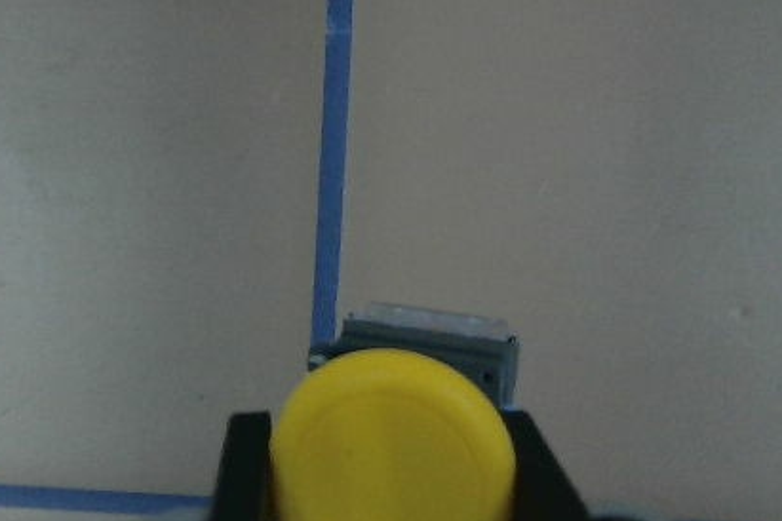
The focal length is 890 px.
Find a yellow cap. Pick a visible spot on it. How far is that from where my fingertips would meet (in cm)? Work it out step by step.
Where the fingertips would meet: at (379, 466), depth: about 16.0 cm
Yellow cap: at (392, 453), depth: about 13.7 cm
Ahead = object depth - fingertip depth = 13.7 - 16.0 = -2.3 cm
Right of the fingertips: about 0.0 cm
Down from the fingertips: about -1.0 cm
Straight-line distance = sqrt(ahead^2 + right^2 + down^2) = sqrt((-2.3)^2 + 0.0^2 + (-1.0)^2) = 2.5 cm
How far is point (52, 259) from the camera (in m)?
0.36
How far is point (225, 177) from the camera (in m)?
0.35
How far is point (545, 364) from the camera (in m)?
0.36
